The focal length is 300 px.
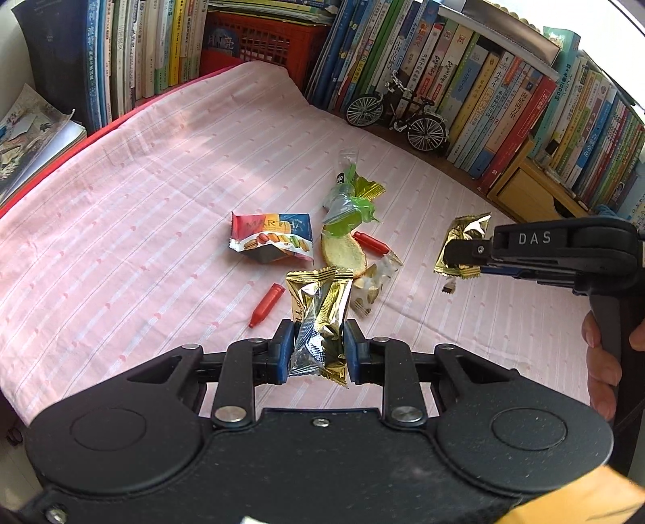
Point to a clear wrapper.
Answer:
[369, 288]

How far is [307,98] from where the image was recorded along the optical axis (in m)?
0.484

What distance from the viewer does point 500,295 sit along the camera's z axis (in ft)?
1.074

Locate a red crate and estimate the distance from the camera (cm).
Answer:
[262, 40], 41.4 cm

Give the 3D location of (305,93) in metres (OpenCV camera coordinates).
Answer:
(-0.026, -0.283, 0.479)

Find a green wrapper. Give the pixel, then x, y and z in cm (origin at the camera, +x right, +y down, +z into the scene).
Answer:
[348,202], at (2.5, -4.7, 27.1)

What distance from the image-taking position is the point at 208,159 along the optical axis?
0.338m

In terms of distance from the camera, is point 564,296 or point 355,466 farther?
point 564,296

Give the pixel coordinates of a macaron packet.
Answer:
(271,238)

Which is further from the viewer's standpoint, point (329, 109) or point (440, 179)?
point (329, 109)

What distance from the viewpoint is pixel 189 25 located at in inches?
14.46

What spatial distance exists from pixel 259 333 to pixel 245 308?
0.080ft

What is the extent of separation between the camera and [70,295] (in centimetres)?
20.6

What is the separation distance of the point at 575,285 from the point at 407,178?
0.310 m

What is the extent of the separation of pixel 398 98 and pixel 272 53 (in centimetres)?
22.9

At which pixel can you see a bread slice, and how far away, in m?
[343, 252], 0.291 m

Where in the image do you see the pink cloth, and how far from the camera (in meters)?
(141, 210), 0.275 meters

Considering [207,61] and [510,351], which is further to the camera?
[207,61]

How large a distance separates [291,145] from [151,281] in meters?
0.253

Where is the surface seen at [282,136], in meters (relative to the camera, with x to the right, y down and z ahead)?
(-0.053, -0.165, 0.397)

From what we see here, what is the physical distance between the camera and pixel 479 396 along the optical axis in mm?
61

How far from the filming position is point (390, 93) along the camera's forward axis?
42.0 centimetres

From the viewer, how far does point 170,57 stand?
39.2 centimetres
